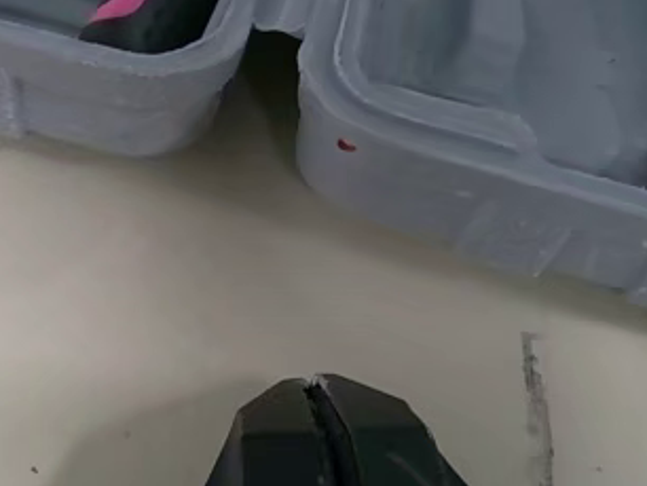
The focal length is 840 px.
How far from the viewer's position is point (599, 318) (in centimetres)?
12.1

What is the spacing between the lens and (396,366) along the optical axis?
11.1 centimetres

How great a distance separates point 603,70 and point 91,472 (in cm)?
10.2

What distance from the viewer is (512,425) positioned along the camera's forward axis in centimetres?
10.9

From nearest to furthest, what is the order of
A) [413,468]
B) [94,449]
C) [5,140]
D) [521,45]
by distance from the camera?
[413,468], [94,449], [5,140], [521,45]

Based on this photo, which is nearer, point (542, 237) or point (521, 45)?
point (542, 237)

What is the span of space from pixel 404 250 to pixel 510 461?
0.03 m

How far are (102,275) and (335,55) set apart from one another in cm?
4.1

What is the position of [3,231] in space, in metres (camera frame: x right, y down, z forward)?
(-0.043, -0.002, 0.108)

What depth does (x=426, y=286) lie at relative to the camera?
11.9 centimetres

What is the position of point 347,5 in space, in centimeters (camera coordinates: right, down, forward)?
(0.3, -3.1, 11.3)

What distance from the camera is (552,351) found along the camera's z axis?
0.384 feet

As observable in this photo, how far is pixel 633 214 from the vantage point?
0.341 feet

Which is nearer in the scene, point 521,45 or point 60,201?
point 60,201

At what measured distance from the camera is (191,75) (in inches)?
4.09

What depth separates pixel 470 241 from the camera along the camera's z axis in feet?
0.37

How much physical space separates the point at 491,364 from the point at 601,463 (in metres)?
0.02

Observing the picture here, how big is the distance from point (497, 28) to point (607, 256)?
4.5cm

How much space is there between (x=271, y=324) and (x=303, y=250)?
0.043ft

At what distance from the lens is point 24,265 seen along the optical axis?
0.11m

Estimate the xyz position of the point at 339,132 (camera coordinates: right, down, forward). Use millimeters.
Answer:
(2, -13, 103)

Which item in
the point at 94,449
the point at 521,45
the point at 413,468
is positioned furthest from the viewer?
the point at 521,45
